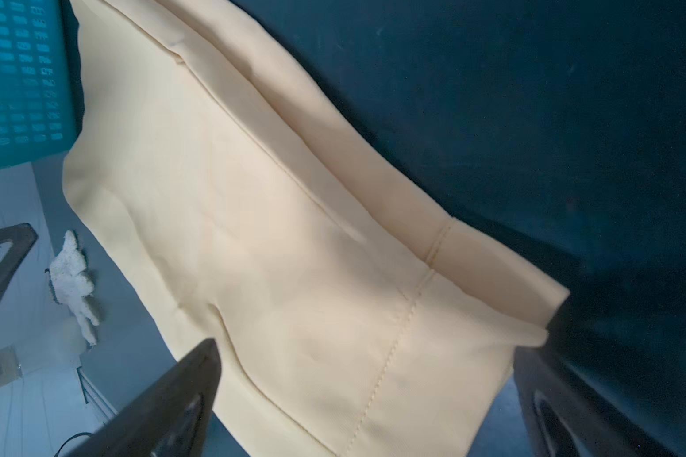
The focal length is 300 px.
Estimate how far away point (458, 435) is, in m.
0.109
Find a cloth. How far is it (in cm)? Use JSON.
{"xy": [251, 180], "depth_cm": 14.9}
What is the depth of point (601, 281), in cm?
8.9
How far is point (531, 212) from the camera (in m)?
0.097
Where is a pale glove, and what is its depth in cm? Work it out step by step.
Location: (71, 286)
Opposite edges: (60, 251), (91, 345)
Size in the image = sqrt((91 - 60)**2 + (345 - 251)**2) = 99 px
True size ~ 14.9 cm
Distance = focal length * true size / size in the image = 300 * 14.9 / 99 = 45.2 cm
